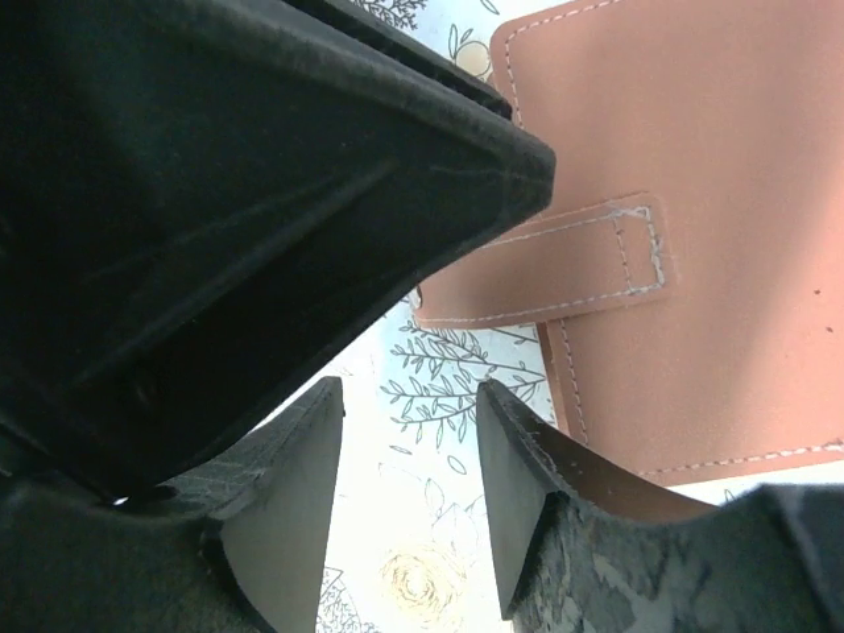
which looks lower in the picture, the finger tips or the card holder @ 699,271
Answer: The finger tips are lower in the picture.
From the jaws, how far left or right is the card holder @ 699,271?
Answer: Approximately 0.06 m right.
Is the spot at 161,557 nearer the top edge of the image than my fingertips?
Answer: No.
